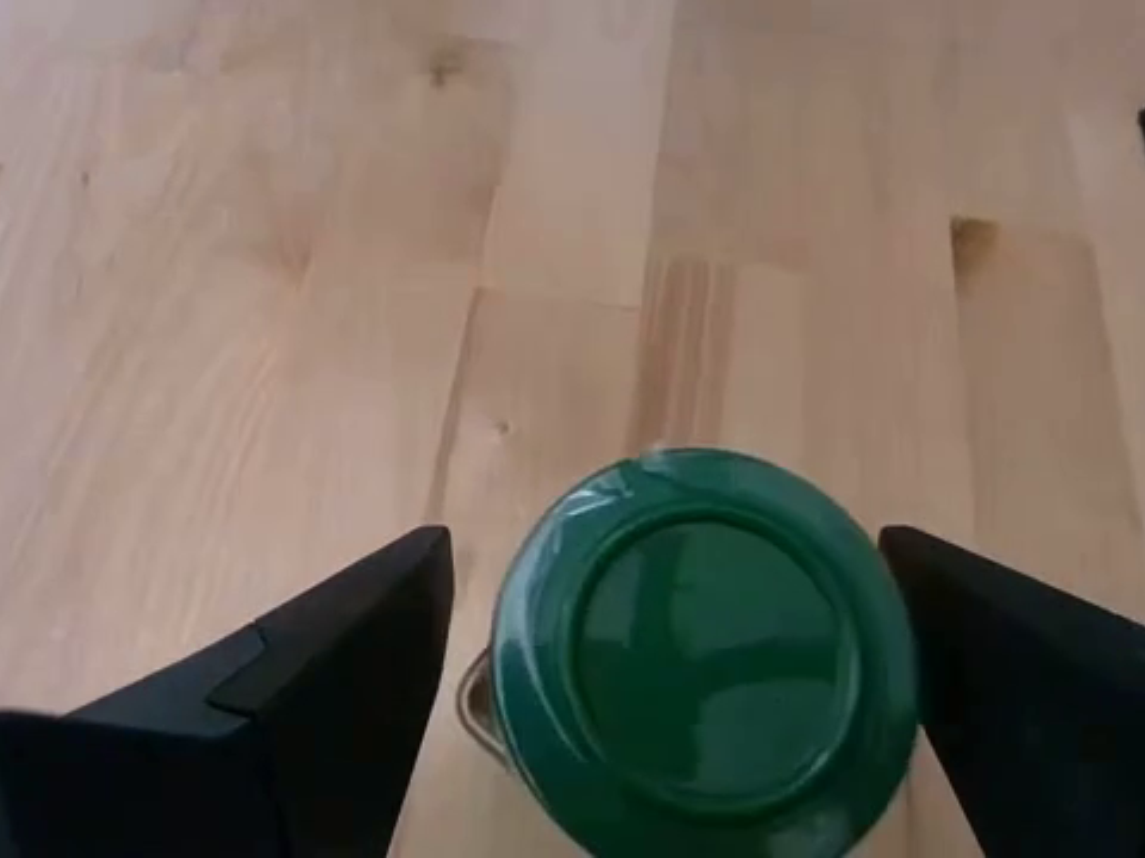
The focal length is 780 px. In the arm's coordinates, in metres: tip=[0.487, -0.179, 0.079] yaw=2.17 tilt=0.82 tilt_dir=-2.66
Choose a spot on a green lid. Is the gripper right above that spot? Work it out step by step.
Green lid: at (707, 663)
Spot straight below the gripper: (659, 571)
Gap right in the picture ≈ 0.000 m
Gap up in the picture ≈ -0.017 m
Picture right, in the arm's axes = (cos(yaw), sin(yaw)) = (cos(2.17), sin(2.17)) = (-0.564, 0.826)
Picture up, in the arm's axes = (-sin(yaw), cos(yaw)) = (-0.826, -0.564)
Move = gap right × picture right + gap up × picture up = 0.000 × (-0.564, 0.826) + (-0.017) × (-0.826, -0.564) = (0.014, 0.010) m
New position = tip + move = (0.487, -0.179) + (0.014, 0.010) = (0.501, -0.169) m
Distance to move = √(0.014² + 0.010²) = 0.017 m
Lined up (within 0.02 m)? 0.017 < 0.02, so yes
